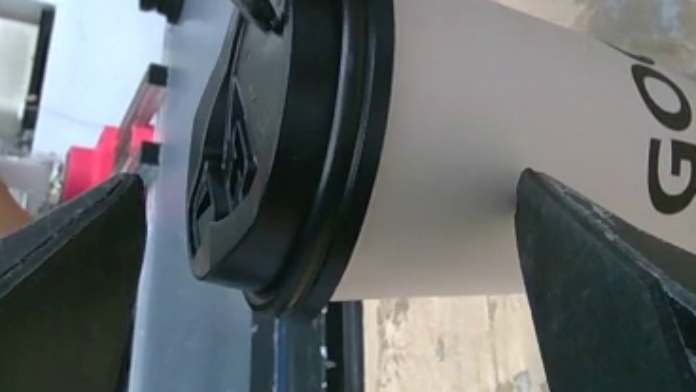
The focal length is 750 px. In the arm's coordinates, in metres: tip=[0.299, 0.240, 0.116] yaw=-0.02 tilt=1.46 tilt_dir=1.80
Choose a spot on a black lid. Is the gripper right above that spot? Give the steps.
Black lid: pixel (292, 112)
Where the gripper would land: (327, 190)
Gap right in the picture ≈ 0.013 m (as if seen from straight overhead; perspective puts the point's pixel left of the landing spot)
Gap up in the picture ≈ 0.009 m
Picture right, in the arm's axes = (cos(yaw), sin(yaw)) = (cos(-0.02), sin(-0.02)) = (1.000, -0.020)
Picture up, in the arm's axes = (-sin(yaw), cos(yaw)) = (0.020, 1.000)
Move = gap right × picture right + gap up × picture up = 0.013 × (1.000, -0.020) + 0.009 × (0.020, 1.000) = (0.013, 0.009) m
Goal = tip + move = (0.299, 0.240) + (0.013, 0.009) = (0.312, 0.249) m
Length of the move = √(0.013² + 0.009²) = 0.016 m
Lined up (within 0.02 m)? 0.016 < 0.02, so yes
